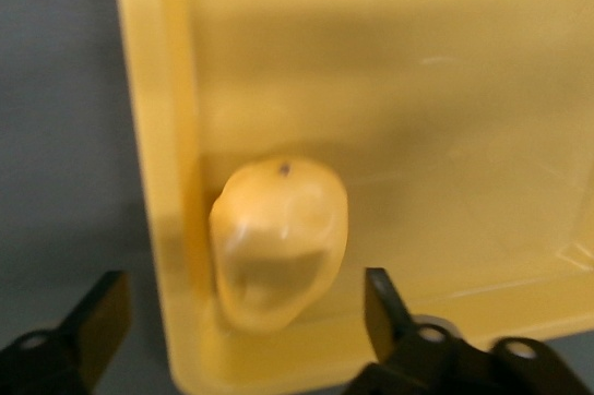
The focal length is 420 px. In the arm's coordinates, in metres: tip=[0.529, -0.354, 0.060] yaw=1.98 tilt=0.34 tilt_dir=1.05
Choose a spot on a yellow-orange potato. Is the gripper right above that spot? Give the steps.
Yellow-orange potato: pixel (276, 238)
Going straight down, the gripper lands at: (235, 247)
Error right in the picture ≈ 0.019 m
Error up in the picture ≈ 0.004 m
Picture right, in the arm's axes = (cos(yaw), sin(yaw)) = (cos(1.98), sin(1.98)) = (-0.398, 0.917)
Picture up, in the arm's axes = (-sin(yaw), cos(yaw)) = (-0.917, -0.398)
Move = error right × picture right + error up × picture up = 0.019 × (-0.398, 0.917) + 0.004 × (-0.917, -0.398) = (-0.011, 0.016) m
Goal = tip + move = (0.529, -0.354) + (-0.011, 0.016) = (0.518, -0.338) m
Distance to move = √((-0.011)² + 0.016²) = 0.019 m
Lined up (within 0.02 m)? 0.019 < 0.02, so yes
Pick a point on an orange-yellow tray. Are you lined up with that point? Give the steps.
Orange-yellow tray: pixel (446, 69)
Going straight down, the gripper lands at: (235, 247)
Error right in the picture ≈ 0.115 m
Error up in the picture ≈ 0.072 m
Picture right, in the arm's axes = (cos(yaw), sin(yaw)) = (cos(1.98), sin(1.98)) = (-0.398, 0.917)
Picture up, in the arm's axes = (-sin(yaw), cos(yaw)) = (-0.917, -0.398)
Move = error right × picture right + error up × picture up = 0.115 × (-0.398, 0.917) + 0.072 × (-0.917, -0.398) = (-0.112, 0.077) m
Goal = tip + move = (0.529, -0.354) + (-0.112, 0.077) = (0.417, -0.277) m
Distance to move = √((-0.112)² + 0.077²) = 0.136 m
Lined up (within 0.02 m)? 0.136 ≥ 0.02, so no
